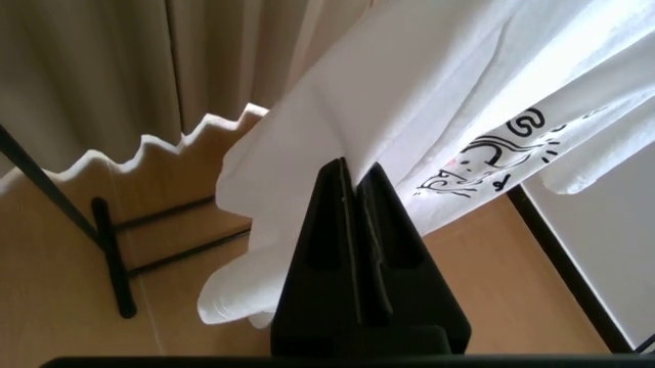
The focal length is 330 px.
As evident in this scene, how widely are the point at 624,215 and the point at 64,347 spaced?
1834 mm

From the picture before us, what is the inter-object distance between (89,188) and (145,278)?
0.378 m

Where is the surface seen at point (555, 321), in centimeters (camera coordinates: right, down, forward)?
(96.9, 56.7, 137.1)

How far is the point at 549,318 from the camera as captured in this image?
1.374 metres

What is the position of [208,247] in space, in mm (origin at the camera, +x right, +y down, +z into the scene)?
(-387, 211, 1126)

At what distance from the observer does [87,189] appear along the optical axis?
1.116m

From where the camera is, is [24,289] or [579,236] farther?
[579,236]

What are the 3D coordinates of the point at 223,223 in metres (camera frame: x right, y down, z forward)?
(-0.353, 0.135, 1.189)

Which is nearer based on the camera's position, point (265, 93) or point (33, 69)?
point (33, 69)

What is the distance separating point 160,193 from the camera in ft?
3.851

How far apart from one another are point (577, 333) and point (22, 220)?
2064 mm

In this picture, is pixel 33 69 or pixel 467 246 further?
pixel 467 246

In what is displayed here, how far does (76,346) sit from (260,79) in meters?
0.955

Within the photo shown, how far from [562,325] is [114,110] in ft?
6.127

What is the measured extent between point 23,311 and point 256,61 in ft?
3.159

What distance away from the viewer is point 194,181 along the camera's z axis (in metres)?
1.227

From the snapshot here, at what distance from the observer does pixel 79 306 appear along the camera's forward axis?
36.46 inches

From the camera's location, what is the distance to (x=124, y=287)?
0.995 metres

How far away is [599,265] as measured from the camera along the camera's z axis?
1334mm

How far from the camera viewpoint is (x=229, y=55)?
3.380ft

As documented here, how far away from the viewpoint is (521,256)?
1.500 metres
